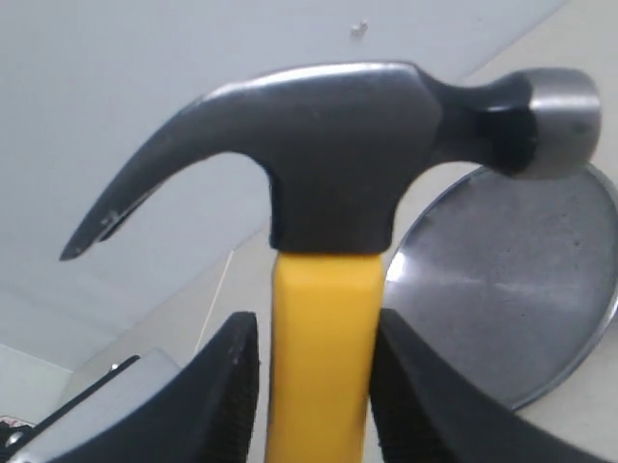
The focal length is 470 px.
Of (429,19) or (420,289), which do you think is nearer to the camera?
(420,289)

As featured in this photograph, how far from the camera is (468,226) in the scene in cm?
40.6

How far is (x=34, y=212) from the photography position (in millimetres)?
858

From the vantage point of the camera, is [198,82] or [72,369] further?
[72,369]

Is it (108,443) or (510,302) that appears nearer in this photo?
(108,443)

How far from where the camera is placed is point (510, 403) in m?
0.287

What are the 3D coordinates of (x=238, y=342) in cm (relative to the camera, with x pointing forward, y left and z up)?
(9.8, 1.4, -2.6)

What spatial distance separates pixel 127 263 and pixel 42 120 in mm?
355

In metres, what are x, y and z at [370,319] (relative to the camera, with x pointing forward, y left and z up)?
(0.099, -0.013, -0.022)

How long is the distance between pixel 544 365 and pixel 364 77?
26.3 cm

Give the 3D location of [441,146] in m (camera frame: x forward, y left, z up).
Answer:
(0.088, -0.025, 0.013)

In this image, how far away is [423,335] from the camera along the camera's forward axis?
38.5cm

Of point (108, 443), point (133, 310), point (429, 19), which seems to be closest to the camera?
point (108, 443)

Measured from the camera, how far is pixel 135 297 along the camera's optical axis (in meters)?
1.058

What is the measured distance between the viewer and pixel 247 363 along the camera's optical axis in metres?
0.103

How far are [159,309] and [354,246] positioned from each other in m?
1.094

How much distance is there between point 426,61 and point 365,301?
51.8 cm

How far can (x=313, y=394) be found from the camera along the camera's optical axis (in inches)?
4.06

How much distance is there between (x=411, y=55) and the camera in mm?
556

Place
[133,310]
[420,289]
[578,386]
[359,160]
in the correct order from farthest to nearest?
[133,310] → [420,289] → [578,386] → [359,160]

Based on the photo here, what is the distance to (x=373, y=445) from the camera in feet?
1.213

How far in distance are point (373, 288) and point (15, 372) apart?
1557 millimetres
